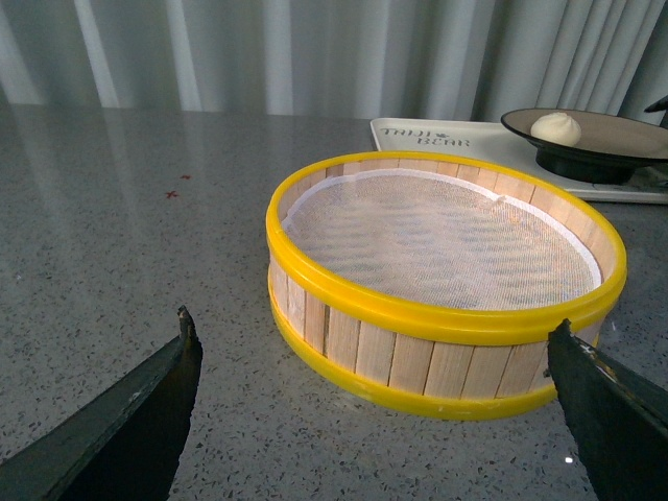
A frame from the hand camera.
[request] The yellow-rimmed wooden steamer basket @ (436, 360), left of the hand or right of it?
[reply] right
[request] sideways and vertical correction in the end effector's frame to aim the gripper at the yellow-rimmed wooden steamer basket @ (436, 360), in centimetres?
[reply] right: 3.8; down: 6.6
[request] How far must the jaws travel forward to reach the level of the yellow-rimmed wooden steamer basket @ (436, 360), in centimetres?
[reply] 6.3
